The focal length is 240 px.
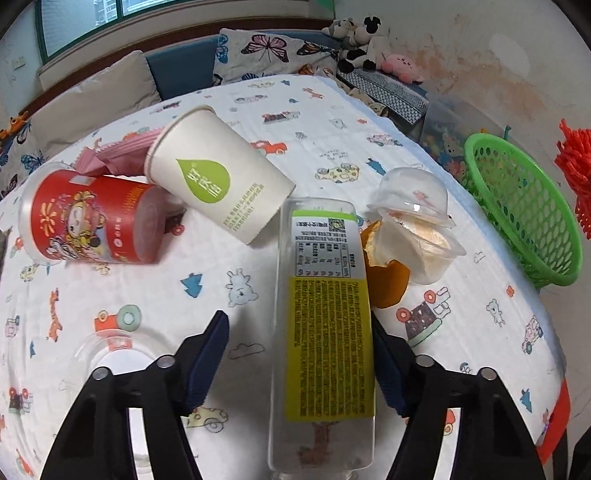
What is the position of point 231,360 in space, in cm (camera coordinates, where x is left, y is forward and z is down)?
(3.8, 12.6, 7.1)

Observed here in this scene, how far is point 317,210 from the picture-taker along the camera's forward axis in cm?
12.5

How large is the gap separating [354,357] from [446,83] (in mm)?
1215

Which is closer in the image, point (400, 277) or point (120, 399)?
point (120, 399)

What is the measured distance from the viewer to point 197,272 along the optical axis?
0.519 ft

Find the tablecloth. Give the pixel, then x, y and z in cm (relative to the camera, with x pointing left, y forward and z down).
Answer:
[97, 292], at (15.8, 14.0, 3.9)

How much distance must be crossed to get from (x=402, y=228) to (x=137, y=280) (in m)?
0.187

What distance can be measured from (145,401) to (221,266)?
0.385ft

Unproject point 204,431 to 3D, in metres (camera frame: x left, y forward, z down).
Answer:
(0.052, 0.098, 0.110)

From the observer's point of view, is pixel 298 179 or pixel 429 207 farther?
pixel 298 179

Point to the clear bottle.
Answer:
[324, 323]

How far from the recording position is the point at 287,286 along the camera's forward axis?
4.03 inches

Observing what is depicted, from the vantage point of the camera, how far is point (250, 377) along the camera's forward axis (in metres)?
0.121

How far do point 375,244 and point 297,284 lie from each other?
6.5 cm

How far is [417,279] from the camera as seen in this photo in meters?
0.144

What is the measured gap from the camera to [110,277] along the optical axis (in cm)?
14.9

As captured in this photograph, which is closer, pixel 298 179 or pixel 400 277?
pixel 400 277

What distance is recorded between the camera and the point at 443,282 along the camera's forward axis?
0.165 metres

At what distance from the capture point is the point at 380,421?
4.22 inches
